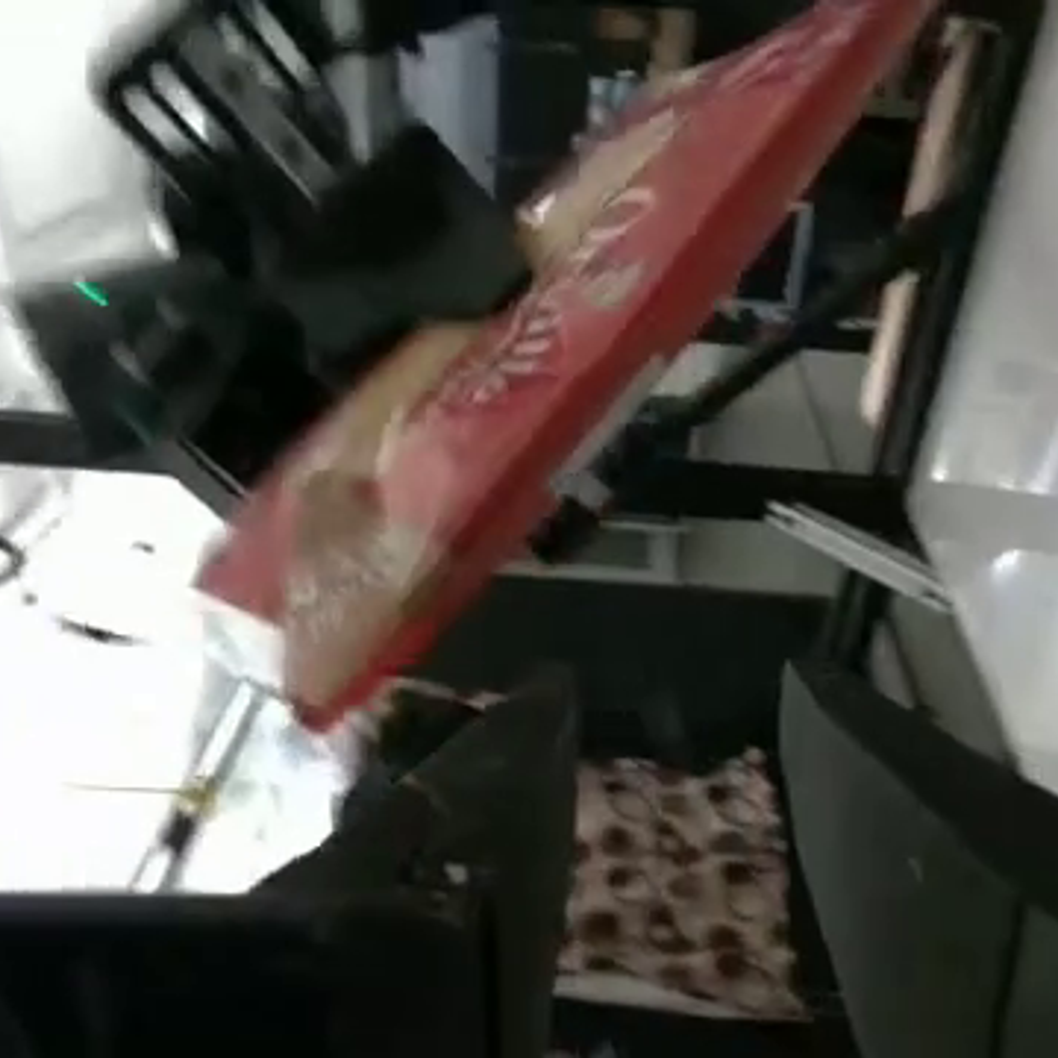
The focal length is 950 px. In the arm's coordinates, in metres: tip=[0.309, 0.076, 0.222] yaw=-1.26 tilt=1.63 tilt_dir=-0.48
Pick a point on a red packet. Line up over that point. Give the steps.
Red packet: at (471, 456)
Where the gripper would land: right of the image
Error right in the image ≈ 0.051 m (measured in the arm's xy plane; from this camera angle, the point appears left of the landing spot)
Error up in the image ≈ 0.039 m
Image right, in the arm's axes = (cos(yaw), sin(yaw)) = (cos(-1.26), sin(-1.26)) = (0.306, -0.952)
Image up, in the arm's axes = (-sin(yaw), cos(yaw)) = (0.952, 0.306)
Move = error right · image right + error up · image up = 0.051 · (0.306, -0.952) + 0.039 · (0.952, 0.306) = (0.053, -0.037) m
Target = tip + move = (0.309, 0.076) + (0.053, -0.037) = (0.362, 0.039) m
Length of the move = √(0.053² + (-0.037)²) = 0.065 m
Lined up to begin with (within 0.02 m)? 0.065 ≥ 0.02, so no
